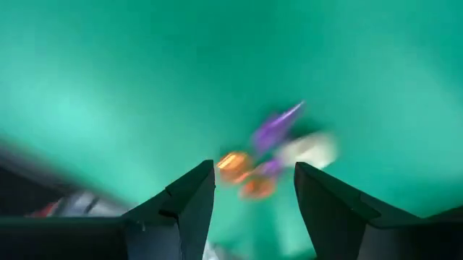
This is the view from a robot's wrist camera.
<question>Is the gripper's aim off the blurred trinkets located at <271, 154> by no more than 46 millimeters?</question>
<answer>yes</answer>
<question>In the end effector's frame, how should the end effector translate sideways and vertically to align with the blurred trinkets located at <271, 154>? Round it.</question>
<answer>right by 2 centimeters and down by 2 centimeters</answer>
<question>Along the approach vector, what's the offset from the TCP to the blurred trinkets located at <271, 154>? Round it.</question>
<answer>about 6 centimeters</answer>
